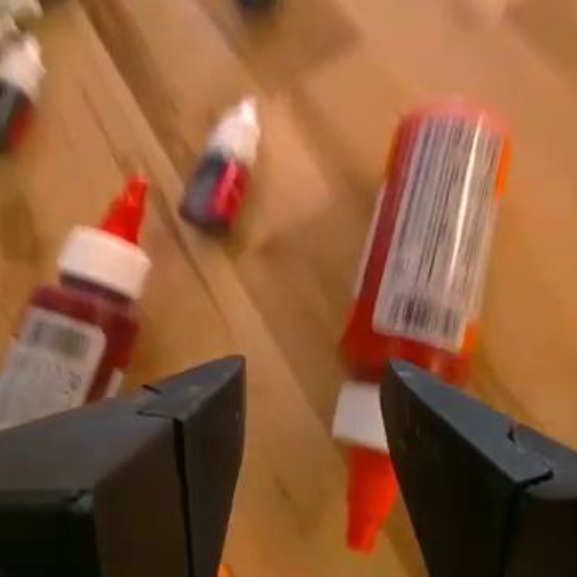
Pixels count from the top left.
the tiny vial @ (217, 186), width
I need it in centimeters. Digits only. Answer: 1.6
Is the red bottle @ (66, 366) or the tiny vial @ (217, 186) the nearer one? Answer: red bottle
